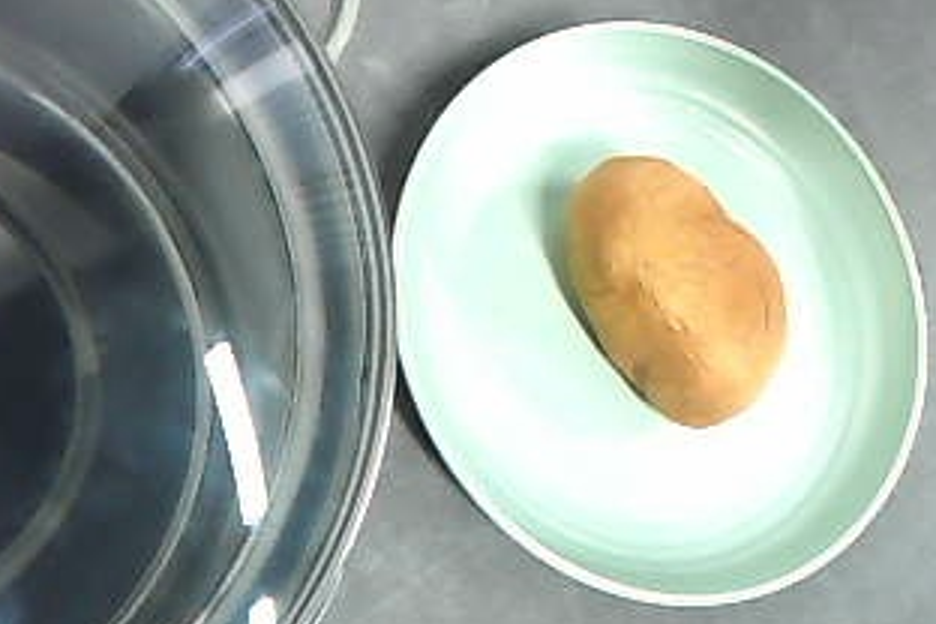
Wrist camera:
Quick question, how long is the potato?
9.0 cm.
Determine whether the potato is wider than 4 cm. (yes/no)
yes
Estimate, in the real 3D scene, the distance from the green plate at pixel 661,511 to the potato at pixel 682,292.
Best guess: 8.2 cm.
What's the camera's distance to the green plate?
Around 47.6 cm.
